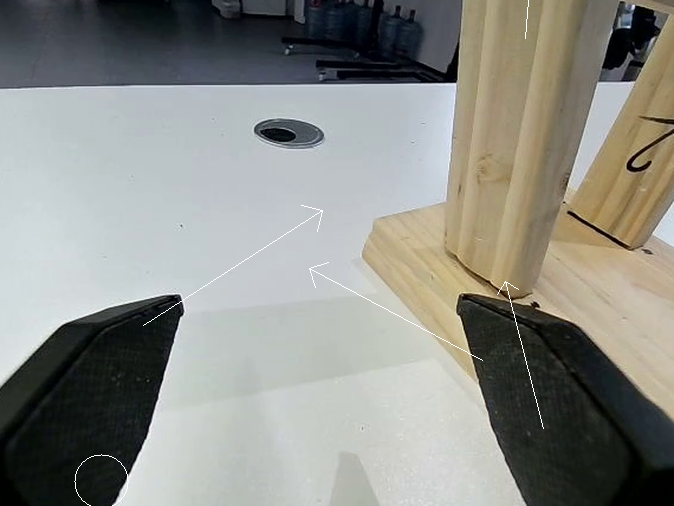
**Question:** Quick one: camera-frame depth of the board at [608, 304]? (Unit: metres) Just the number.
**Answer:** 0.174

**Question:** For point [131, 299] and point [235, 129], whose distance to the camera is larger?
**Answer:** point [235, 129]

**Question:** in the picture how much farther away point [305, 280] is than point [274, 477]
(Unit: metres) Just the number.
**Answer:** 0.074

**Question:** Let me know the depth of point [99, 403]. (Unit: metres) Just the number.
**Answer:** 0.062

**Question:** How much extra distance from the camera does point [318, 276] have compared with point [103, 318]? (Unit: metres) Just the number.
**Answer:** 0.126

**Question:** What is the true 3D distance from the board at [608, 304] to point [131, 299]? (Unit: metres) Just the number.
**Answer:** 0.225

